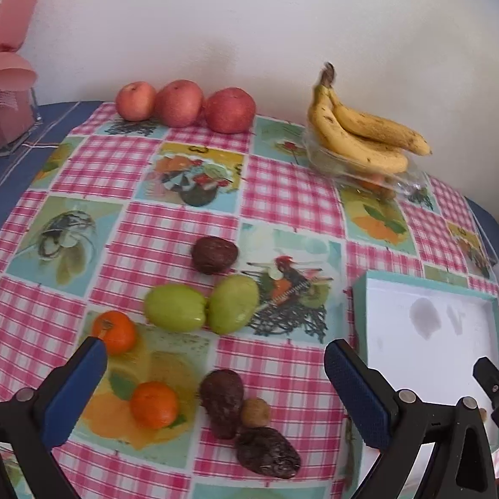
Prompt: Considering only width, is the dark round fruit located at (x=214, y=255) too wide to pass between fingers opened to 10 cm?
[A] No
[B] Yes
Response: A

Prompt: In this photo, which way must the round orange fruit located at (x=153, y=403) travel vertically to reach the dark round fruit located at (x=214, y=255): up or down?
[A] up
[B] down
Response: A

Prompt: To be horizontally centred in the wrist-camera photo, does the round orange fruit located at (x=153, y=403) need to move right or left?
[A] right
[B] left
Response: A

